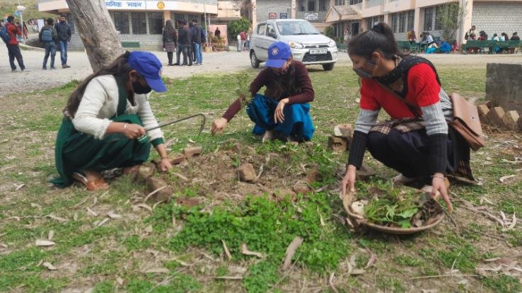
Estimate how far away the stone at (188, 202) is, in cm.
297.7
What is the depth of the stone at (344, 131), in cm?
445.7
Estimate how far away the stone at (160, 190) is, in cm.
319.0
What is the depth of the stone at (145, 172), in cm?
345.1
